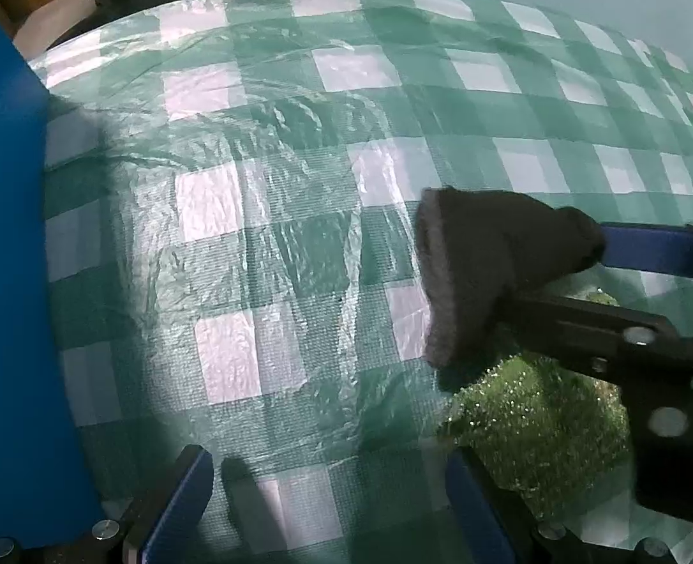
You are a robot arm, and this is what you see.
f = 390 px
closest to lens, the green-and-white checked tablecloth at x=303, y=223 or the point at x=53, y=556 = the point at x=53, y=556
the point at x=132, y=487 camera range = 11 cm
more distant of the point at x=260, y=536 / the point at x=357, y=185 = the point at x=357, y=185
the point at x=399, y=350 depth estimate = 14 cm
depth to the point at x=526, y=448 = 12 cm
the point at x=56, y=342 depth estimate = 12 cm
range the point at x=357, y=185 to the green-and-white checked tablecloth at x=303, y=223 = 3 cm
